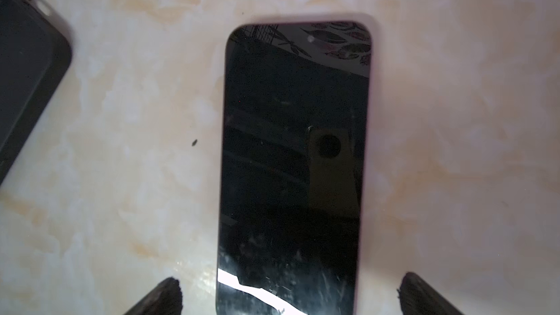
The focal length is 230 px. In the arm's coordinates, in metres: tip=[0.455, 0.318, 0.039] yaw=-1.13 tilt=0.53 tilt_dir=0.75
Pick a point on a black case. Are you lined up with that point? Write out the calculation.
Black case: pixel (24, 54)
Spot straight below the gripper: (292, 268)
Gap right in the image ≈ -0.165 m
Gap up in the image ≈ 0.112 m
Image right, in the arm's axes = (cos(yaw), sin(yaw)) = (cos(-1.13), sin(-1.13)) = (0.427, -0.904)
Image up, in the arm's axes = (-sin(yaw), cos(yaw)) = (0.904, 0.427)
Move = gap right × image right + gap up × image up = -0.165 × (0.427, -0.904) + 0.112 × (0.904, 0.427) = (0.031, 0.197) m
New position = tip + move = (0.455, 0.318) + (0.031, 0.197) = (0.486, 0.515) m
Length of the move = √(0.031² + 0.197²) = 0.199 m
Lined up (within 0.02 m)? 0.199 ≥ 0.02, so no
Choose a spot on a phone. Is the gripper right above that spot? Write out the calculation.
Phone: pixel (297, 69)
Spot straight below the gripper: (292, 268)
Gap right in the image ≈ 0.003 m
Gap up in the image ≈ 0.090 m
Image right, in the arm's axes = (cos(yaw), sin(yaw)) = (cos(-1.13), sin(-1.13)) = (0.427, -0.904)
Image up, in the arm's axes = (-sin(yaw), cos(yaw)) = (0.904, 0.427)
Move = gap right × image right + gap up × image up = 0.003 × (0.427, -0.904) + 0.090 × (0.904, 0.427) = (0.083, 0.036) m
New position = tip + move = (0.455, 0.318) + (0.083, 0.036) = (0.538, 0.354) m
Length of the move = √(0.083² + 0.036²) = 0.090 m
Lined up (within 0.02 m)? 0.090 ≥ 0.02, so no
